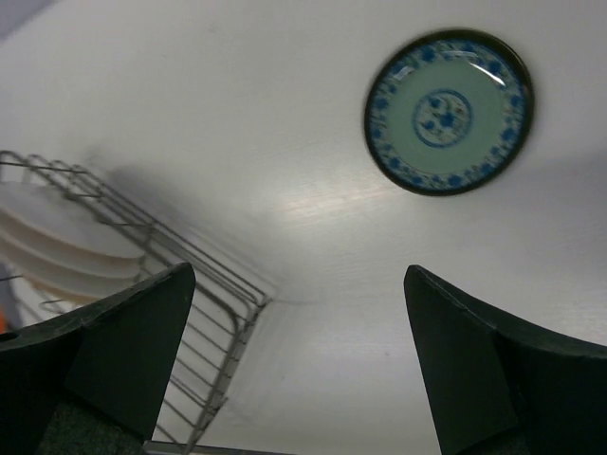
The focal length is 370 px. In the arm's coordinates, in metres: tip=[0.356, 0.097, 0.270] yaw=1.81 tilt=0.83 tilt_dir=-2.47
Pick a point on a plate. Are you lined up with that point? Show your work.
Plate: pixel (450, 108)
Where the gripper would land if lowered straight down: (406, 212)
Gap right in the picture ~ 0.038 m
Gap up in the picture ~ 0.101 m
Picture right, in the arm's axes = (cos(yaw), sin(yaw)) = (cos(1.81), sin(1.81)) = (-0.237, 0.972)
Picture up, in the arm's axes = (-sin(yaw), cos(yaw)) = (-0.972, -0.237)
Move = gap right * picture right + gap up * picture up = 0.038 * (-0.237, 0.972) + 0.101 * (-0.972, -0.237) = (-0.107, 0.013) m
New position = tip + move = (0.356, 0.097) + (-0.107, 0.013) = (0.249, 0.110) m
Distance to move = sqrt((-0.107)**2 + 0.013**2) = 0.108 m
Lined up (within 0.02 m)? 0.108 >= 0.02, so no
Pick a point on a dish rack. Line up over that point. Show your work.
Dish rack: pixel (229, 303)
Where the gripper would land if lowered straight down: (406, 212)
Gap right in the picture ~ -0.222 m
Gap up in the picture ~ -0.131 m
Picture right, in the arm's axes = (cos(yaw), sin(yaw)) = (cos(1.81), sin(1.81)) = (-0.237, 0.972)
Picture up, in the arm's axes = (-sin(yaw), cos(yaw)) = (-0.972, -0.237)
Move = gap right * picture right + gap up * picture up = -0.222 * (-0.237, 0.972) + (-0.131) * (-0.972, -0.237) = (0.180, -0.185) m
New position = tip + move = (0.356, 0.097) + (0.180, -0.185) = (0.536, -0.088) m
Distance to move = sqrt(0.180**2 + (-0.185)**2) = 0.258 m
Lined up before the move (within 0.02 m)? 0.258 >= 0.02, so no
